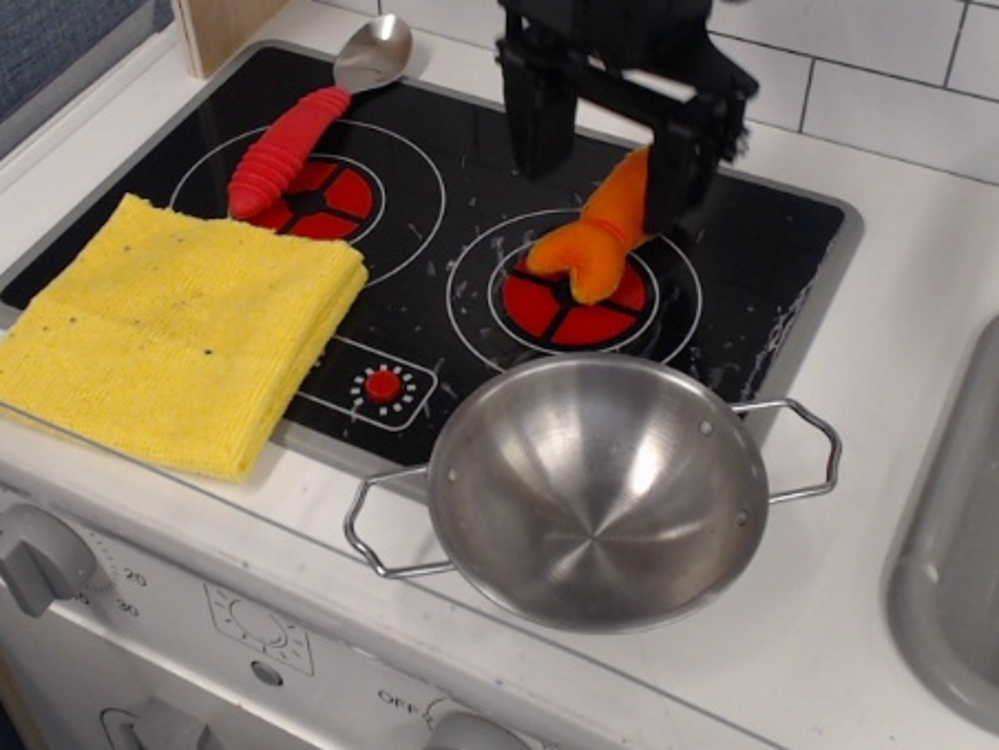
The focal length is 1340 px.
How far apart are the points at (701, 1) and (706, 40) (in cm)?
1.6
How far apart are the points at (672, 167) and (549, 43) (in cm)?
6.7
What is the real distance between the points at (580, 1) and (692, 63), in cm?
4.2
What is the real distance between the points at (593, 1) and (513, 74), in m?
0.048
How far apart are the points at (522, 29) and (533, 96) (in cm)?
2.3
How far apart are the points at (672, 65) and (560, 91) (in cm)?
6.4
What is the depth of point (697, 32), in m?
0.450
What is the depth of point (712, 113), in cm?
43.6
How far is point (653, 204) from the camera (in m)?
0.464
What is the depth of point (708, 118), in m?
0.437
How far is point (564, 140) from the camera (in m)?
0.508
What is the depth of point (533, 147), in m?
0.491
